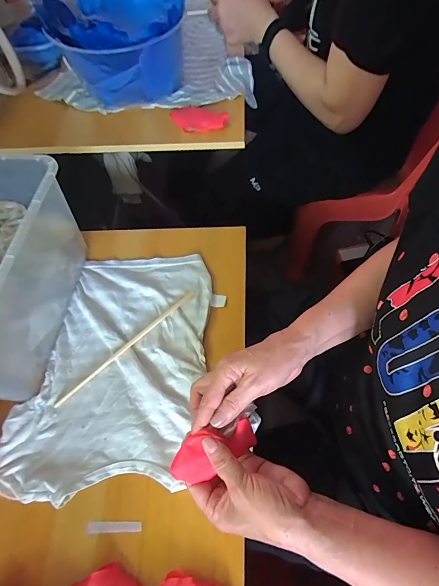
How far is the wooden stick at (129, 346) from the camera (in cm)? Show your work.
Edges: (54, 406), (193, 292)
Real size ≈ 24.1 cm
Size in the image = sqrt((193 - 54)^2 + (406 - 292)^2) = 180 px
Focal length ≈ 330 px
Distance = focal length * real size / size in the image = 330 * 24.1 / 180 = 44.2 cm
